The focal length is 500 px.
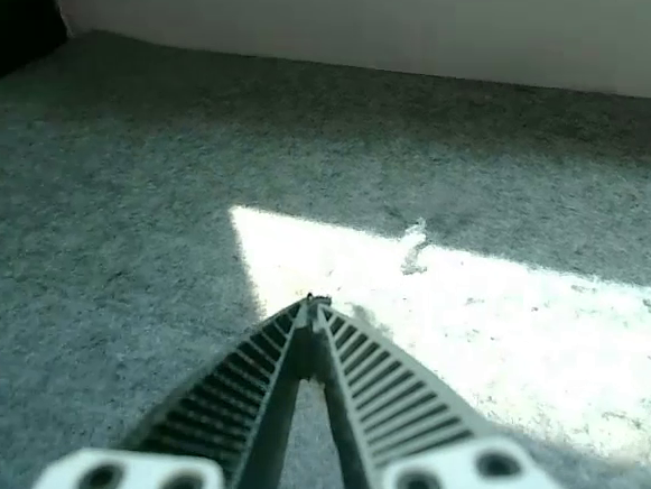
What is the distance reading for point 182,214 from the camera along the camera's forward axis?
1.057 feet

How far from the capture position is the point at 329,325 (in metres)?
0.12

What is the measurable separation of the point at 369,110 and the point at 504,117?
0.11m

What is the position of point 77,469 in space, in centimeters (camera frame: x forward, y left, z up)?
(7.5, 3.6, -3.3)

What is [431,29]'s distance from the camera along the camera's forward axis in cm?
40.2

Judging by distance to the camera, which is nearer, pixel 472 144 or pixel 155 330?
pixel 155 330

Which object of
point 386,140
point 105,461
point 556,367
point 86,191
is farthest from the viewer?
point 386,140

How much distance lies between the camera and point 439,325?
0.831 feet

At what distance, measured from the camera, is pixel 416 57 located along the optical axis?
0.42m

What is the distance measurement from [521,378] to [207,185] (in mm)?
227

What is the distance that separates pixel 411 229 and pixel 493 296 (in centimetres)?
6.5

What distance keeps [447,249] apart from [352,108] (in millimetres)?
175

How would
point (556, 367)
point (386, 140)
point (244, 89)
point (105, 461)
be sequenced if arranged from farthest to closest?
1. point (244, 89)
2. point (386, 140)
3. point (556, 367)
4. point (105, 461)

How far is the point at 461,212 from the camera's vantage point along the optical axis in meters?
0.32

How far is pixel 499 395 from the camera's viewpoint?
225 millimetres

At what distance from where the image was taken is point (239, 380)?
4.04 inches

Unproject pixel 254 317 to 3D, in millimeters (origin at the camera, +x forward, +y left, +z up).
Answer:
(260, 36, -38)

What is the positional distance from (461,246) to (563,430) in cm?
11.4

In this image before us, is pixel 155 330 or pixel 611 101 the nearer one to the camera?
pixel 155 330

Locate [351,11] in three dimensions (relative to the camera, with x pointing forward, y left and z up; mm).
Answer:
(414, -21, 192)

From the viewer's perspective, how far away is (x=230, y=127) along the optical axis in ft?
1.31

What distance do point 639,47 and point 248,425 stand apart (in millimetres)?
403
